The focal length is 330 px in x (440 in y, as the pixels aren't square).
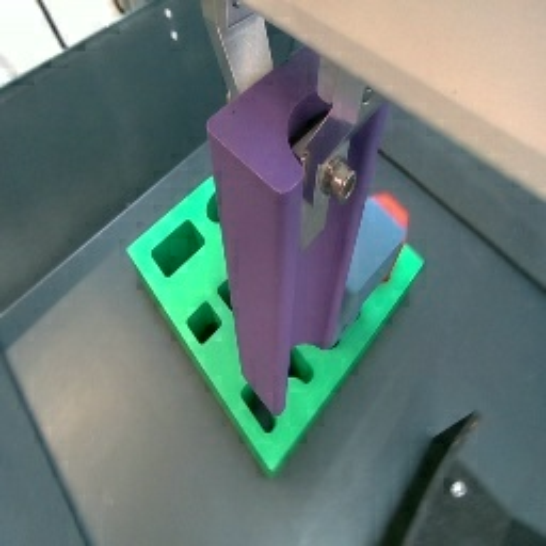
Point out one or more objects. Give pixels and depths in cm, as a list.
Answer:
- board [182,293]: 33.9 cm

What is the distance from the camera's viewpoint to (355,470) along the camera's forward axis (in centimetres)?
32.2

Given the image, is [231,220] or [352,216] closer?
[231,220]

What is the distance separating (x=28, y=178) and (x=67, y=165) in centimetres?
3.9

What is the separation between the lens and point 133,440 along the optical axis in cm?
32.9

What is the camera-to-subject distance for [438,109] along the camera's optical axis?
0.065m

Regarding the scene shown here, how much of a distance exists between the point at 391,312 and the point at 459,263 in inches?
5.37

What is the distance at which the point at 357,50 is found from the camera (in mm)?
72

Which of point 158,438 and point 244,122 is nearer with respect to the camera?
point 244,122

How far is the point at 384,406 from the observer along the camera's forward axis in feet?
1.137

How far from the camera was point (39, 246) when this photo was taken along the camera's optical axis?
0.385 metres

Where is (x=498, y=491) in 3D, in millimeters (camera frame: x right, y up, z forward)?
(222, -157, 316)

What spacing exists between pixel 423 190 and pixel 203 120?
322mm

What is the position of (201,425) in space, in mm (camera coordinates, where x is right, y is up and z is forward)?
(-66, -116, 336)

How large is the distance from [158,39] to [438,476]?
450 millimetres

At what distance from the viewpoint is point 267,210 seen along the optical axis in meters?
0.113

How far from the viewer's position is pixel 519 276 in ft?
1.352

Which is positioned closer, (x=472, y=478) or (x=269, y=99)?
(x=269, y=99)
